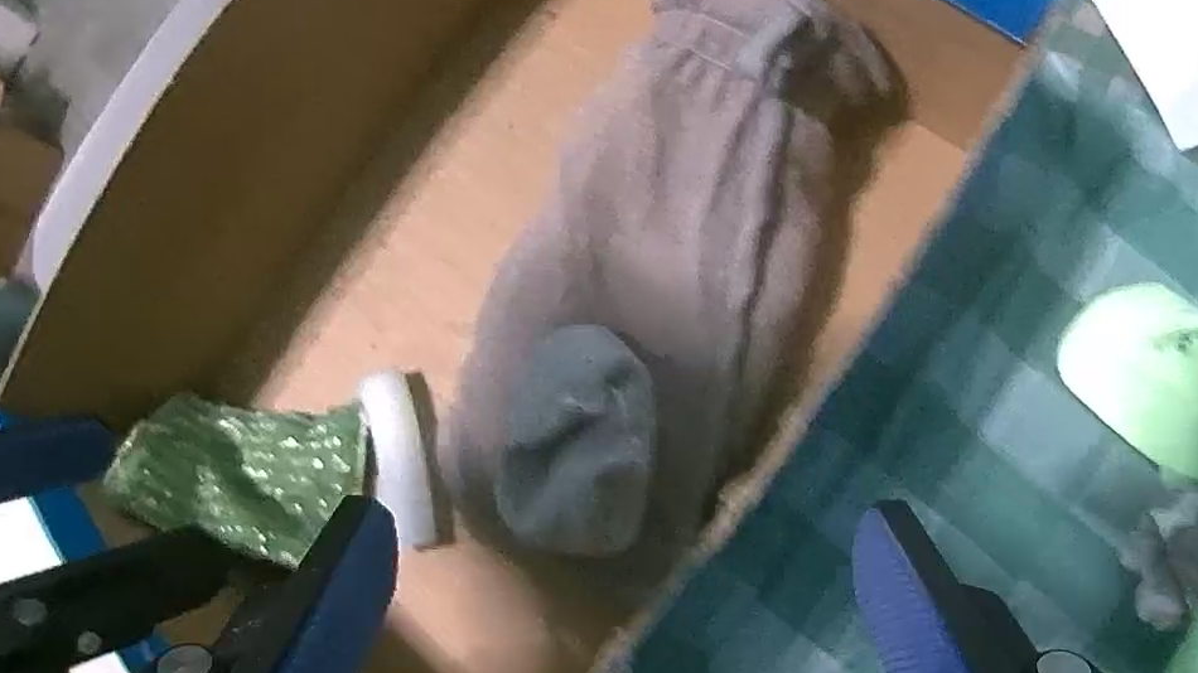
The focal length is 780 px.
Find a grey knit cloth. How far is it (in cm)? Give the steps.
Pixel: (700, 199)
Opposite edges: (536, 218), (800, 328)
Size in the image = sqrt((800 - 536)**2 + (328 - 218)**2) = 286 px
Actual size ~ 9.1 cm
Depth = focal length * actual size / size in the image = 780 * 9.1 / 286 = 24.8 cm
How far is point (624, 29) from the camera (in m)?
0.304
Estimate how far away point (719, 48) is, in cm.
22.8
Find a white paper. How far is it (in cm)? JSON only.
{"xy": [1162, 18], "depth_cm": 53.1}
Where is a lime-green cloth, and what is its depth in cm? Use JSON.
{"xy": [1169, 376], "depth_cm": 21.1}
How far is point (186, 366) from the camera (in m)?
0.304
